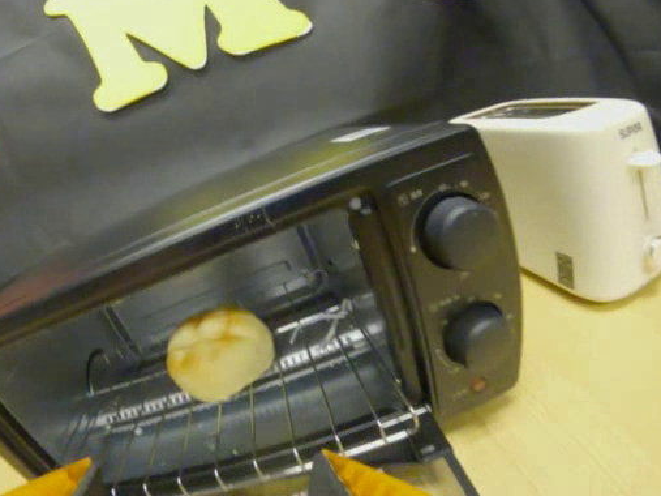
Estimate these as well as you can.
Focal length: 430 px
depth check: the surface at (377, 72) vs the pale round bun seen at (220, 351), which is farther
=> The surface at (377, 72)
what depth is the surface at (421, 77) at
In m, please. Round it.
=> About 0.56 m
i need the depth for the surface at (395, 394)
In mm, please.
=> About 218 mm
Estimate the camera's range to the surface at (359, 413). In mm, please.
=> About 217 mm
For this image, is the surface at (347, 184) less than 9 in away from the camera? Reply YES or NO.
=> YES
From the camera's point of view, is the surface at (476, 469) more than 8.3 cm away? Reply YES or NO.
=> YES
